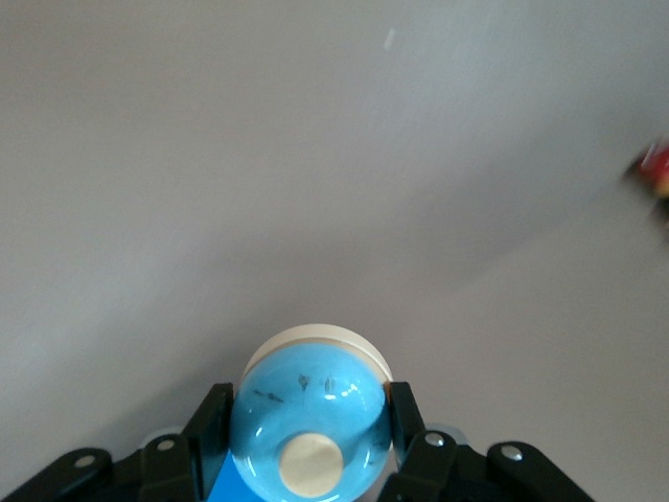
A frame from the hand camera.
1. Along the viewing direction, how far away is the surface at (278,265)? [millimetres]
306 millimetres.
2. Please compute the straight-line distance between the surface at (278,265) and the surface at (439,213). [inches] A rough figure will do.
5 inches.
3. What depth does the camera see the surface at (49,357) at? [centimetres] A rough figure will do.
32 centimetres.
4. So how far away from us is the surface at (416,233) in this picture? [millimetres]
301 millimetres.
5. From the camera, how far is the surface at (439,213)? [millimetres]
298 millimetres.
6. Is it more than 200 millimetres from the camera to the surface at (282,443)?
No.
